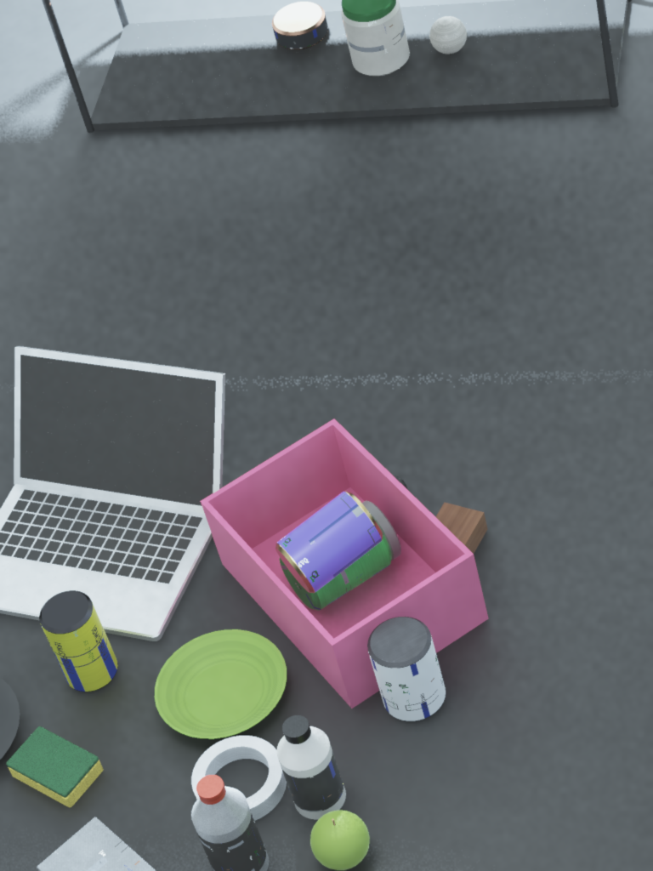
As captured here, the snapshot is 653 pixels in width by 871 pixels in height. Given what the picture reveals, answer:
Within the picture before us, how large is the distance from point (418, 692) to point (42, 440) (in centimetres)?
68.2

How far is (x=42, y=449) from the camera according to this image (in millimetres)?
3016

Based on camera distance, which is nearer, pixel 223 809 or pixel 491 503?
pixel 223 809

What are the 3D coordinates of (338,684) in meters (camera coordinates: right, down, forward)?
(0.014, 0.291, 2.683)

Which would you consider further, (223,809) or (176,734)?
(176,734)

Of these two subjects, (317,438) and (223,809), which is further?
(317,438)

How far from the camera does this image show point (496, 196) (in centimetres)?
327.1

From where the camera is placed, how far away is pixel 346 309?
3170 millimetres

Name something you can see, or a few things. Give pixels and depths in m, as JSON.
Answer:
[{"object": "laptop", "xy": [109, 486], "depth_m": 2.986}, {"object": "can", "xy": [406, 668], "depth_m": 2.587}]

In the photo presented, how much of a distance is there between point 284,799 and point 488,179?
1.076 meters

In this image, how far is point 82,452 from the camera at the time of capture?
2992mm

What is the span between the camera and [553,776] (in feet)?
8.432

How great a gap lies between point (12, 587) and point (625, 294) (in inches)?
35.57

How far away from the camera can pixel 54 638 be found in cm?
271.4

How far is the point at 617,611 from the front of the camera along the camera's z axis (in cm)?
271.3

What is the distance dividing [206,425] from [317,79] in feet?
2.706

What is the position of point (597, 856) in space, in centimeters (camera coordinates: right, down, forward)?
(29.4, 45.7, 248.8)

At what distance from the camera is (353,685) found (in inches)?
105.09
